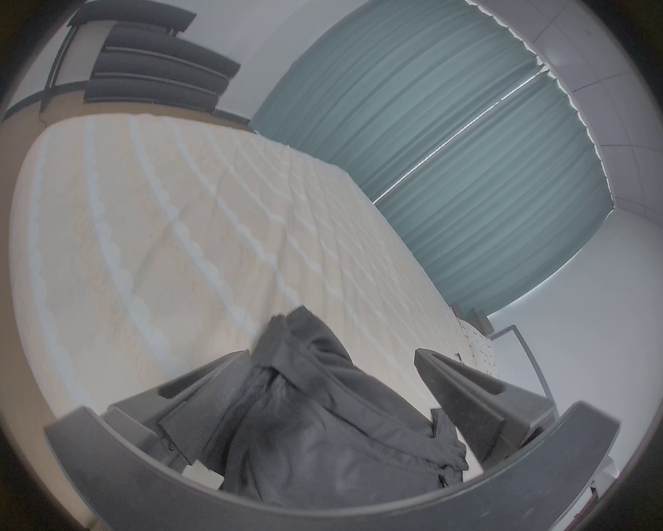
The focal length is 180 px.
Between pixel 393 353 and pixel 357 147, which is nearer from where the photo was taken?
pixel 393 353

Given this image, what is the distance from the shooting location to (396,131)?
4.206 ft

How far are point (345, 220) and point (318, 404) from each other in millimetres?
490

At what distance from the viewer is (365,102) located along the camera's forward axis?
4.119ft

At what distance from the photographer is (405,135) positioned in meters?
1.264

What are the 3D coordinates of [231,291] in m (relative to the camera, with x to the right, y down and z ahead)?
(-0.101, 0.026, 0.168)

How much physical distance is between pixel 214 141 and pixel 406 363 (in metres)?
0.610

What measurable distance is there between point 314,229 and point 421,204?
1.428 m

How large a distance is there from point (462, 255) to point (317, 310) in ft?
5.717

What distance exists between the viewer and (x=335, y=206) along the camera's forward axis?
55.6 cm

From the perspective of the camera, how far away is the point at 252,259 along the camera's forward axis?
0.689ft

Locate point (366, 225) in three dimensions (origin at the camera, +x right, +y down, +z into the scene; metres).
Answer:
(0.141, -0.155, 0.686)

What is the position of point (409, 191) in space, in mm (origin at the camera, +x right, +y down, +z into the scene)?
(692, -644, 1423)

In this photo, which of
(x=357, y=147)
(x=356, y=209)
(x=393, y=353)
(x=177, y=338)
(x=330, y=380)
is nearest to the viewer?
(x=177, y=338)

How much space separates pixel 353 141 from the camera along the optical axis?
1.452 metres

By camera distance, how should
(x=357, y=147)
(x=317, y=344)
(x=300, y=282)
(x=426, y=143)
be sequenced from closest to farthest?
(x=317, y=344) < (x=300, y=282) < (x=426, y=143) < (x=357, y=147)

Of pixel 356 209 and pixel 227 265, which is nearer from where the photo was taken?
pixel 227 265

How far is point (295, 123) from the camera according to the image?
1539mm

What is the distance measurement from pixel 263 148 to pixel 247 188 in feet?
0.821

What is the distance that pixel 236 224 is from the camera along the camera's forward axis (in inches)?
8.71

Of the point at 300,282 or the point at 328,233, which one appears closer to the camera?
the point at 300,282

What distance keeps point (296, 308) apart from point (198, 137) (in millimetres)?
368

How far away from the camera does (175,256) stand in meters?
0.140
